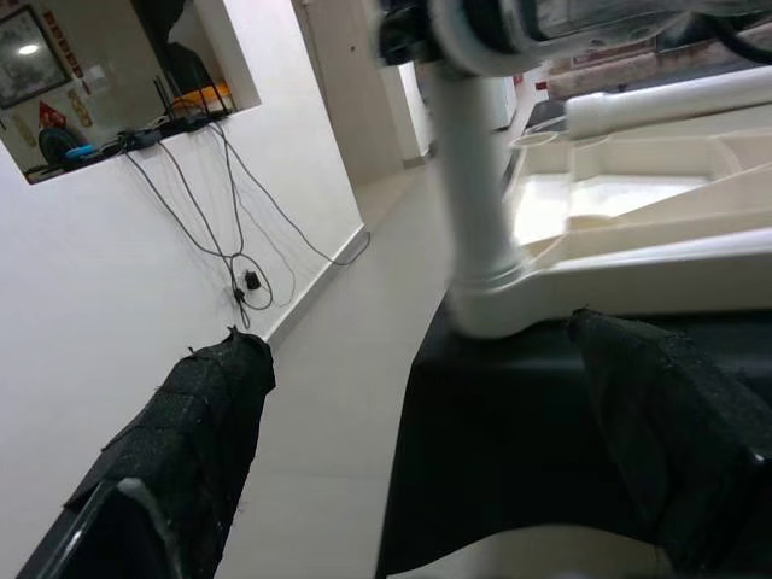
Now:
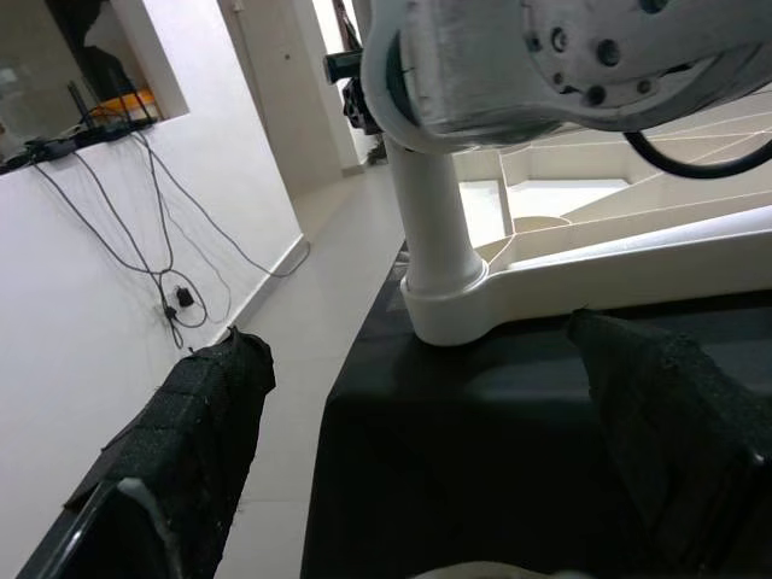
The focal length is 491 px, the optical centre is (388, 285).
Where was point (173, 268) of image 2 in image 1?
[242, 252]
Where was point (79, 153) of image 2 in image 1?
[163, 143]
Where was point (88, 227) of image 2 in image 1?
[169, 211]
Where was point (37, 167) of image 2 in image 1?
[128, 155]
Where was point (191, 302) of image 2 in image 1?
[258, 285]
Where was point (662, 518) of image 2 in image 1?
on the gripper
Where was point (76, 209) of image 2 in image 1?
[159, 194]
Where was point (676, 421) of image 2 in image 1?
on the gripper
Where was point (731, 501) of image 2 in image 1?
on the gripper
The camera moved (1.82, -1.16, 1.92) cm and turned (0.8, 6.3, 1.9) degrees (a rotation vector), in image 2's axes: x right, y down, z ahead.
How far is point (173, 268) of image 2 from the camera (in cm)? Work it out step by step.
Match in image 1: (242, 252)
Lens distortion: small
With the camera's turn undone = (242, 252) rotated by (-0.8, -6.3, -1.9) degrees = (180, 264)
Shift in x = 180 - 173 = 7 px, too small to triangulate
Estimated depth: about 147.7 cm
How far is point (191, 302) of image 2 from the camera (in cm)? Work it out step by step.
Match in image 1: (258, 285)
Lens distortion: small
With the camera's turn undone = (258, 285) rotated by (-0.8, -6.3, -1.9) degrees = (198, 297)
Shift in x = 198 - 191 = 7 px, too small to triangulate
Estimated depth: about 151.2 cm
